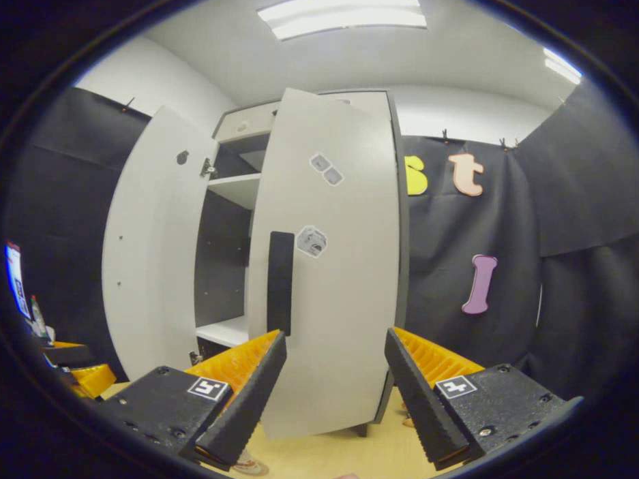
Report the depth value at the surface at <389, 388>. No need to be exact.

About 34 cm.

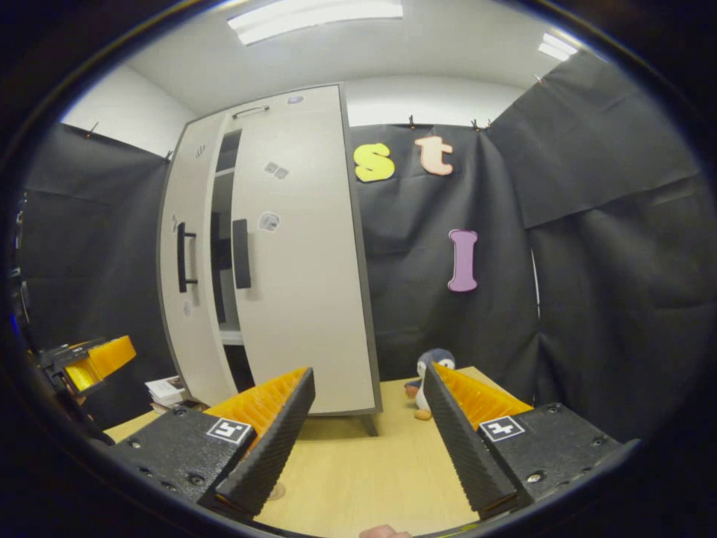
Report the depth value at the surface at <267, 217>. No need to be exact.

About 47 cm.

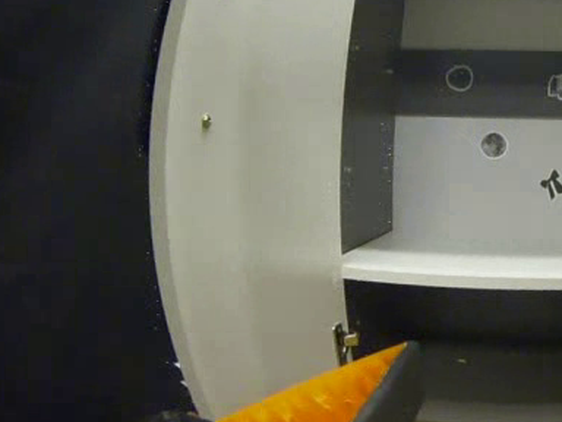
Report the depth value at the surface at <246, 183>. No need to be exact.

About 33 cm.

